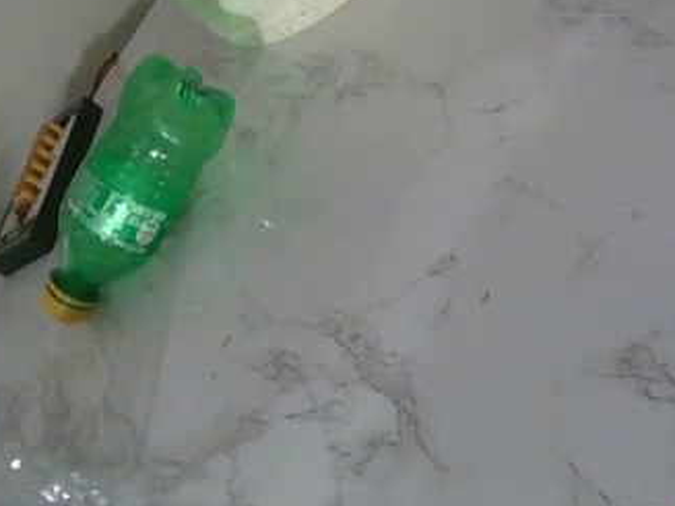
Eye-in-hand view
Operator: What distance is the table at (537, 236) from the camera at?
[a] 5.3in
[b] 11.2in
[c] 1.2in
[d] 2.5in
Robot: [b] 11.2in
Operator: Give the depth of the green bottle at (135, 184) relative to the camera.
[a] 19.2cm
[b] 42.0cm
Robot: [b] 42.0cm
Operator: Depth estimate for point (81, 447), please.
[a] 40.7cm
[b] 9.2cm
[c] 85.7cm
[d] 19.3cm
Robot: [a] 40.7cm
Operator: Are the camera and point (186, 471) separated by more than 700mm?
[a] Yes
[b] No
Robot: [b] No
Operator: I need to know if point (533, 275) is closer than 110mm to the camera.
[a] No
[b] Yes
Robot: [a] No
